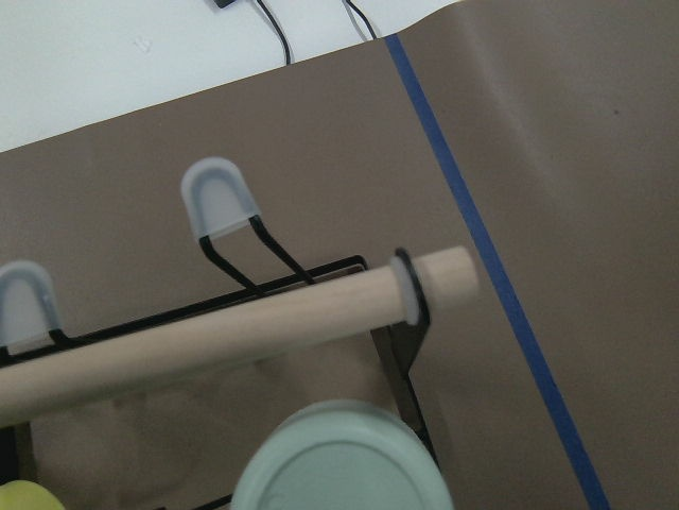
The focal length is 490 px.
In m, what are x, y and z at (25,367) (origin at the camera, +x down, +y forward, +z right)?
(0.026, 0.115, -0.073)

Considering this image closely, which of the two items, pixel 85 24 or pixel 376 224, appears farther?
pixel 85 24

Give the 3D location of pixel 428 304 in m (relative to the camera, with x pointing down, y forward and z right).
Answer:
(0.011, 0.112, 0.020)

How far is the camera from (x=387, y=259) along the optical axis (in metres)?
0.309

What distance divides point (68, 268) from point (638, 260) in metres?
0.360

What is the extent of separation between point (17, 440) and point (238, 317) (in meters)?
0.254

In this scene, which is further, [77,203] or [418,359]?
[77,203]

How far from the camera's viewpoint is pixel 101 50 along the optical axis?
51.6 centimetres

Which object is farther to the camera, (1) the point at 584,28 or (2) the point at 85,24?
(2) the point at 85,24

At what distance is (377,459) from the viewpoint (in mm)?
128

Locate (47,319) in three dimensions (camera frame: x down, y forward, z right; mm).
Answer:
(18, 140, -83)

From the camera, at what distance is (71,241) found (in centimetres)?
33.1

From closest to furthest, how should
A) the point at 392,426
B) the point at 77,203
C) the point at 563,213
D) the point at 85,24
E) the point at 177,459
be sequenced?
1. the point at 392,426
2. the point at 177,459
3. the point at 563,213
4. the point at 77,203
5. the point at 85,24

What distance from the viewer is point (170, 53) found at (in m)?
0.508

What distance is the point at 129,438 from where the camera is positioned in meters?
0.283

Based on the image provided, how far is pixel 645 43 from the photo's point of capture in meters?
0.346

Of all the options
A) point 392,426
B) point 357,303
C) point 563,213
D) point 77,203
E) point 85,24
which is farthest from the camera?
point 85,24

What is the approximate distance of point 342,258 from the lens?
31.1 cm

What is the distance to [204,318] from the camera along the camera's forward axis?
4.58 inches

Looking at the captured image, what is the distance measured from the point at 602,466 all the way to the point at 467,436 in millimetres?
71

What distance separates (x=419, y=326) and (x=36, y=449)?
27.3 cm

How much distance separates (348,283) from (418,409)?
0.181 meters

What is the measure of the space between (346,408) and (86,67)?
516 mm
